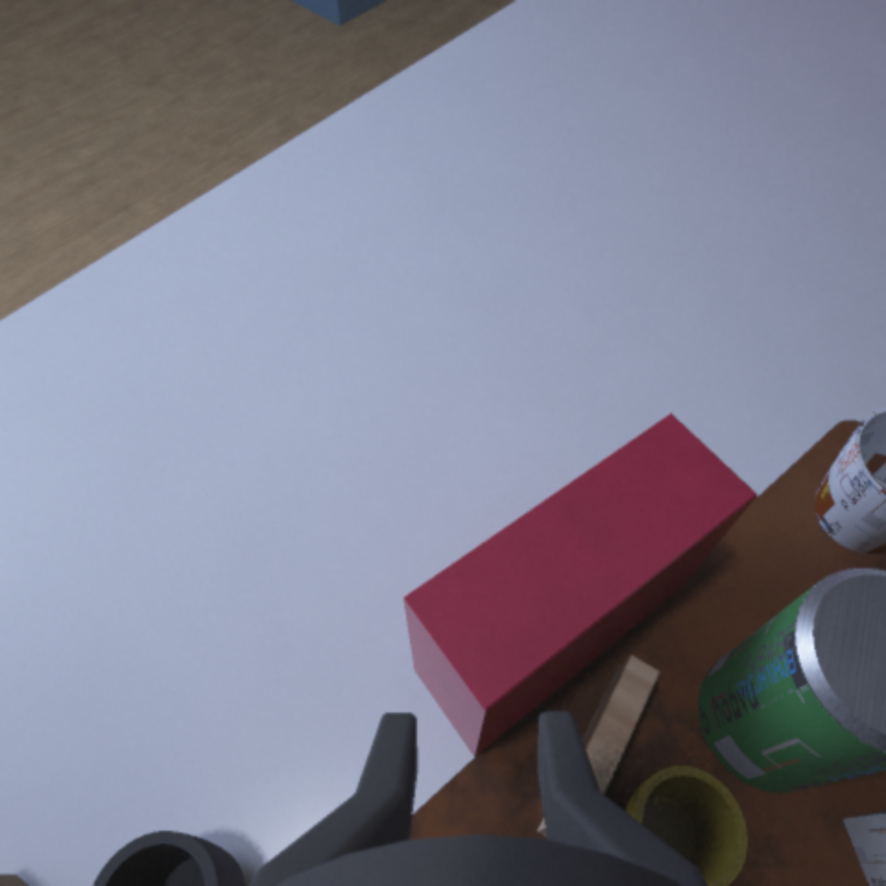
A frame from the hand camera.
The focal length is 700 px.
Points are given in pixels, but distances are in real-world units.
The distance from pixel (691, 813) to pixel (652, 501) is 15.0 cm.
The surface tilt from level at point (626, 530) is 0°.
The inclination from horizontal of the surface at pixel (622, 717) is 0°.
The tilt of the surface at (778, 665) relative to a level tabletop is 90°.
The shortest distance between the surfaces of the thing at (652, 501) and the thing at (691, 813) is 5.4 cm.
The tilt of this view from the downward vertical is 32°.
